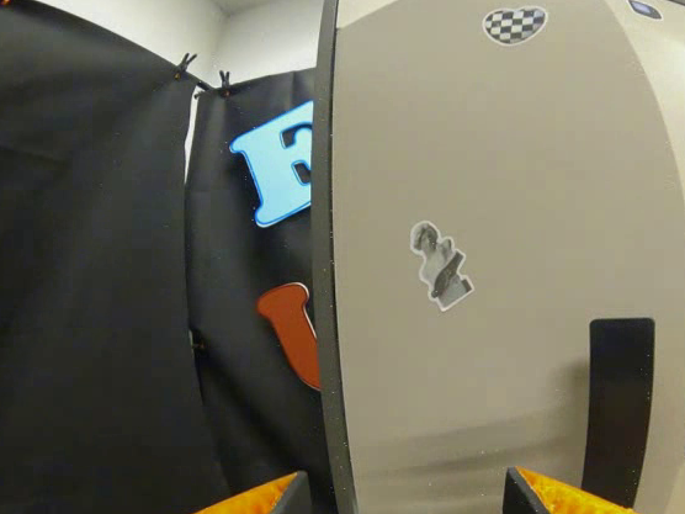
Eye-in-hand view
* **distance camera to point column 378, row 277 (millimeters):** 294
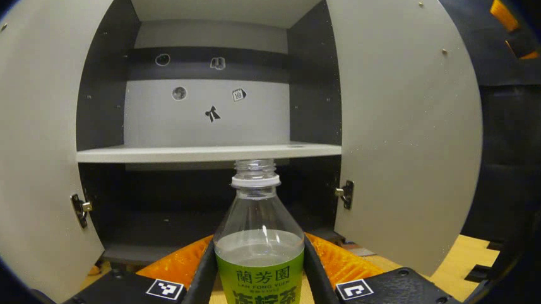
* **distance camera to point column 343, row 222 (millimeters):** 360
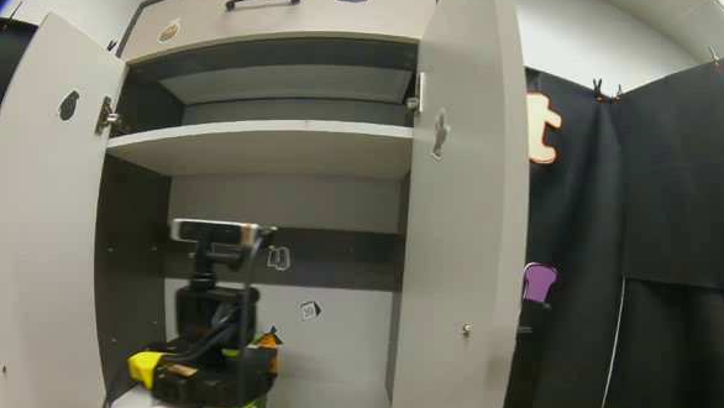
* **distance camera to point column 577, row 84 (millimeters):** 1093
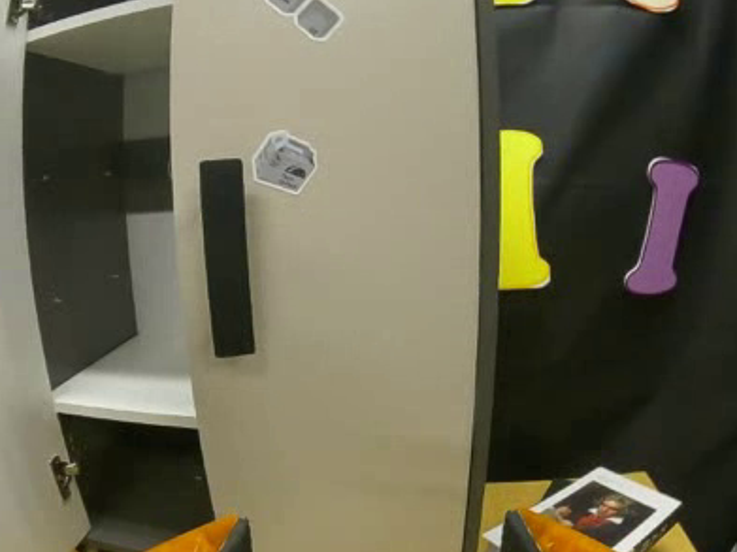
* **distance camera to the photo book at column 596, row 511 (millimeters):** 618
